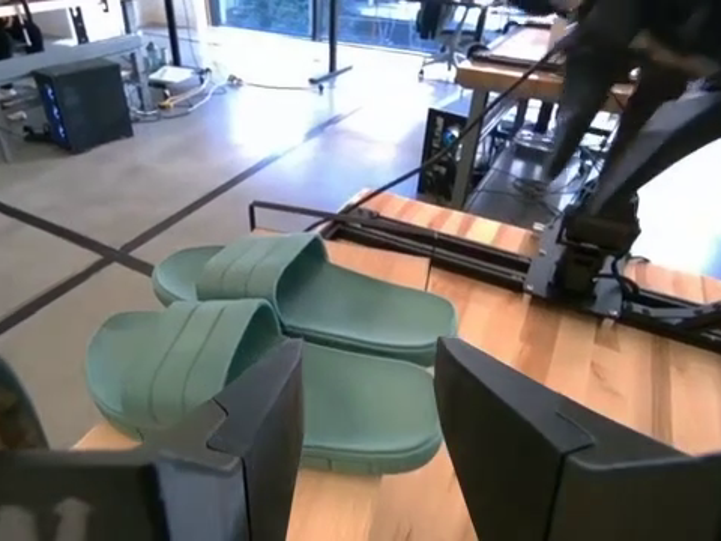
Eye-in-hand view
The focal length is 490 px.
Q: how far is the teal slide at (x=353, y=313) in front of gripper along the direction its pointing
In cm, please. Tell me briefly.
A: About 27.1 centimetres, forward only.
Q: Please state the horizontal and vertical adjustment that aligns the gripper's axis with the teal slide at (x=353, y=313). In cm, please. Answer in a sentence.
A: It's 0.9 centimetres to the right and 11.1 centimetres down in the gripper's frame.
